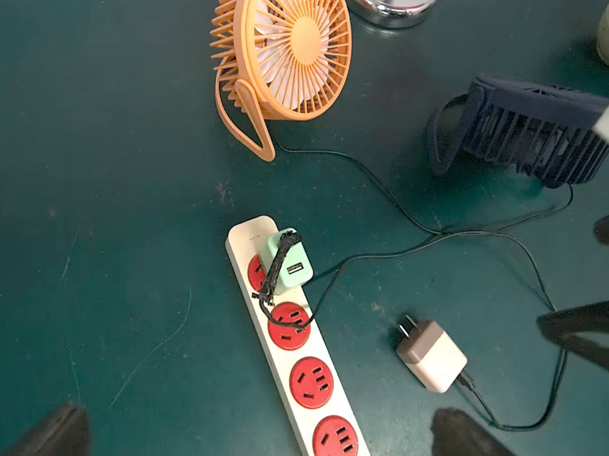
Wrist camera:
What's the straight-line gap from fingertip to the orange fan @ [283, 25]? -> The orange fan is located 296 mm from the end effector's fingertips.
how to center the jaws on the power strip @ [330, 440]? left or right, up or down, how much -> The lateral and vertical move bringing the gripper in line with the power strip is 54 mm right and 183 mm down.
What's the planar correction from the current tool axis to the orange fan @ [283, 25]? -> The alignment correction needed for the orange fan @ [283, 25] in the gripper's own frame is 19 mm right and 83 mm up.
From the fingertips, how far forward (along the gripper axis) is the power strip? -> For the fingertips to be even with the power strip, the arm must advance 120 mm.
